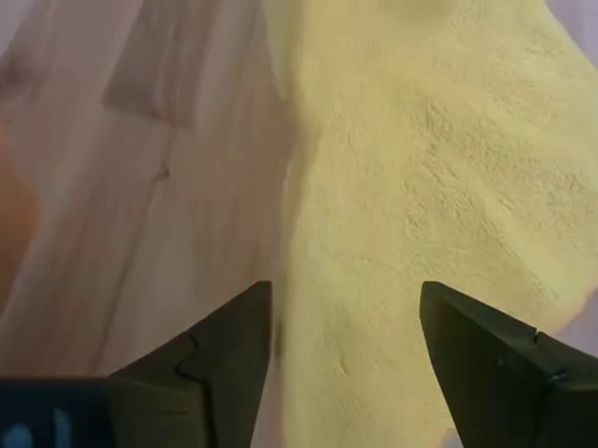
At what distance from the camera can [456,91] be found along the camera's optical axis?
0.699 feet

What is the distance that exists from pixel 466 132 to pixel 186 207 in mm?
143

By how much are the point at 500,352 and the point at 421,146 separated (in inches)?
5.67

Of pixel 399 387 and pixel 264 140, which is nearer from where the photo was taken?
pixel 399 387

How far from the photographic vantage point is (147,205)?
16.7cm

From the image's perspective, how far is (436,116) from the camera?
0.671 ft

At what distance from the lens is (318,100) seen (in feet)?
0.641

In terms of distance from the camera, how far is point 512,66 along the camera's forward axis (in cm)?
23.0

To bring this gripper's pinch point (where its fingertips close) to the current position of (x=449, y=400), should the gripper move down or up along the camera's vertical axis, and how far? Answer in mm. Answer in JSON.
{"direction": "down", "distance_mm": 21}

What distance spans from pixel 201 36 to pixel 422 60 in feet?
0.381

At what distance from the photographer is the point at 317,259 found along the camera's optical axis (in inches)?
6.82

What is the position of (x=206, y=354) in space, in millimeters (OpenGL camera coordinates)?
(-15, -21, -66)

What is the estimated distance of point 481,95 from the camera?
0.711ft

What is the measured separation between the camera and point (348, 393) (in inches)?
6.24

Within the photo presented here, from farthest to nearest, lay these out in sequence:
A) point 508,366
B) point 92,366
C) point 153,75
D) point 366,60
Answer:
point 366,60, point 153,75, point 92,366, point 508,366

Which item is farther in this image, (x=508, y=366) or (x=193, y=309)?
(x=193, y=309)

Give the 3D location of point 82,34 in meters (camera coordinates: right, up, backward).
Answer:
(-0.099, 0.087, -0.186)

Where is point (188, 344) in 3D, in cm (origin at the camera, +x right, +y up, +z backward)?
(-1.9, -2.1, -6.9)

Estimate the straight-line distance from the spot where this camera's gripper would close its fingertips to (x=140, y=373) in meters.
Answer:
0.062

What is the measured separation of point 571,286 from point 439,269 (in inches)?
2.81

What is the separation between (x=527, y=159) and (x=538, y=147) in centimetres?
1.3

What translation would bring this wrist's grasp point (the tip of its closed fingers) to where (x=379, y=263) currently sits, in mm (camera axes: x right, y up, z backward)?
(22, 2, -68)

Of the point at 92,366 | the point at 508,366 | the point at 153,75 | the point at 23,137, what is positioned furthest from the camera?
the point at 153,75

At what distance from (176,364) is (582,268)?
21.1cm

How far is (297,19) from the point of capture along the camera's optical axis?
0.210 metres

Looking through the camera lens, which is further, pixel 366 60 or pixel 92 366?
pixel 366 60

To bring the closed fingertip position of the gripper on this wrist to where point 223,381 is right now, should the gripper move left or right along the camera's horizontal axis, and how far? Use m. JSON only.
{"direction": "left", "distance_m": 0.026}
